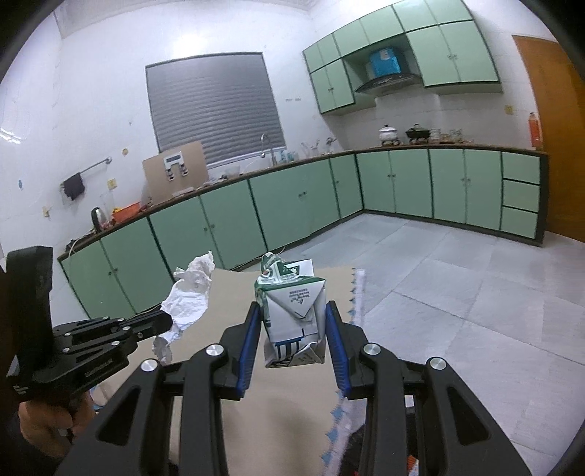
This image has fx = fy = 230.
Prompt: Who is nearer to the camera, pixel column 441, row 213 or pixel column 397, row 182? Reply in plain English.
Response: Pixel column 441, row 213, I think.

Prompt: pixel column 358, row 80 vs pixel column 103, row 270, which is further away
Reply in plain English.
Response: Pixel column 358, row 80 is deeper.

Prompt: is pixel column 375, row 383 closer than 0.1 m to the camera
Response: Yes.

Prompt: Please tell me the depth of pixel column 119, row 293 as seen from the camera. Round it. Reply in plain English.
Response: 1.4 m or so.

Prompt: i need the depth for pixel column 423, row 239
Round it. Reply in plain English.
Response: Close to 1.7 m.

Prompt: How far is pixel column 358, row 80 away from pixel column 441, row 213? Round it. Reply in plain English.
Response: 1.9 m or so.

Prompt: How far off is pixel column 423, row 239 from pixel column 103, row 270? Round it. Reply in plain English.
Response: I get 2.6 m.

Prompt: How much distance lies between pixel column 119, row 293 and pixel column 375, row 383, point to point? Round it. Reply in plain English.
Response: About 1.9 m, straight-line.

